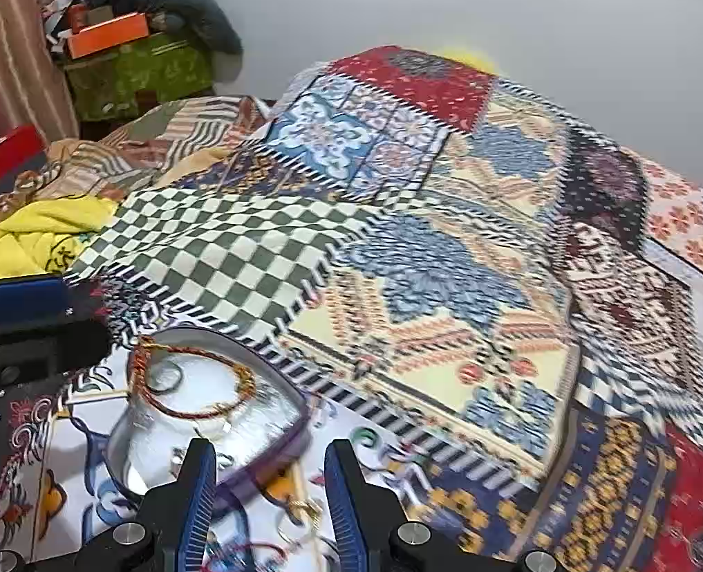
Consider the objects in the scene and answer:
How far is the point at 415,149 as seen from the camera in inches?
22.53

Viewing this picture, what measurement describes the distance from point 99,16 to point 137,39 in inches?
6.94

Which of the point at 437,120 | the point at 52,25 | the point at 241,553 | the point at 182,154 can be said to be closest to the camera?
the point at 241,553

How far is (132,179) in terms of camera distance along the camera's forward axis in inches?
29.90

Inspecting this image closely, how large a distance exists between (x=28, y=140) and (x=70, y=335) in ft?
3.922

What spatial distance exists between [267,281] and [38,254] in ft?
1.067

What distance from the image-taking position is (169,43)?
4.315 feet

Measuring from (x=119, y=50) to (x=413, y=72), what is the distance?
3.720 feet

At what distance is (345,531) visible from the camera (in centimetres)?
8.4

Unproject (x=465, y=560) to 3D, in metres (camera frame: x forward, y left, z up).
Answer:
(0.067, -0.025, -0.050)

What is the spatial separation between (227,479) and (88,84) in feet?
5.616

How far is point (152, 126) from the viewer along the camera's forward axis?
983 mm

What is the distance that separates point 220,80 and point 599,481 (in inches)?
74.75

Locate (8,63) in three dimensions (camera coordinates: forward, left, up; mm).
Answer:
(1114, 1261, 972)

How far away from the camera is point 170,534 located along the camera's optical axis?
6.8 centimetres

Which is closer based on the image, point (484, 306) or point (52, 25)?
point (484, 306)

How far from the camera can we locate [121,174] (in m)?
0.770

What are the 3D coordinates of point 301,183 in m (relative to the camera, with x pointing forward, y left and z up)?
(0.502, 0.057, 0.124)

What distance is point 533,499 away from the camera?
18.6 cm

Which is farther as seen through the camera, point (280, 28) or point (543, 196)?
point (280, 28)

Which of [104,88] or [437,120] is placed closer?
[437,120]

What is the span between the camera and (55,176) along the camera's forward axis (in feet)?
2.482

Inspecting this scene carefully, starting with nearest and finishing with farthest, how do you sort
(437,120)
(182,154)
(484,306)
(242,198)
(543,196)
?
1. (484,306)
2. (242,198)
3. (543,196)
4. (437,120)
5. (182,154)
